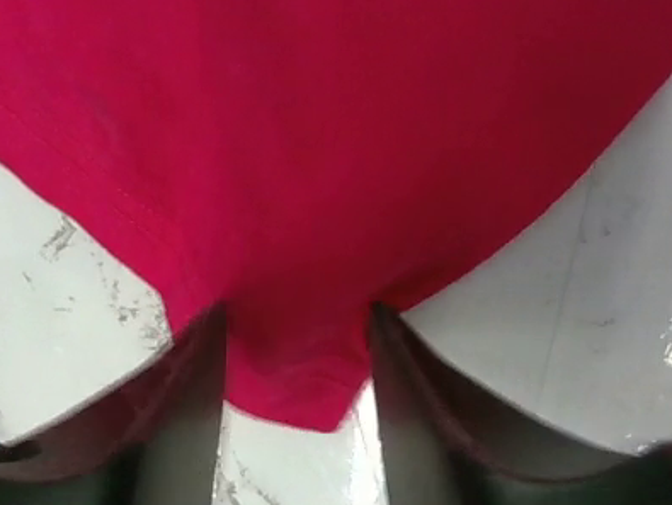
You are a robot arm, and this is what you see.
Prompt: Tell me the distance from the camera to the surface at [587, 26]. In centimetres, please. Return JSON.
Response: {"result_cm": 11.0}

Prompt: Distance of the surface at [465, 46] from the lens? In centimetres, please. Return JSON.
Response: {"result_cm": 11.8}

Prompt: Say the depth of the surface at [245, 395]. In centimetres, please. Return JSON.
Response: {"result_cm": 17.6}

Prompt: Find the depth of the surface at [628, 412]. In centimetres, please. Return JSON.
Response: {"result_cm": 13.9}

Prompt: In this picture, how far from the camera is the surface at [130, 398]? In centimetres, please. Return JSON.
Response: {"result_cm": 9.3}

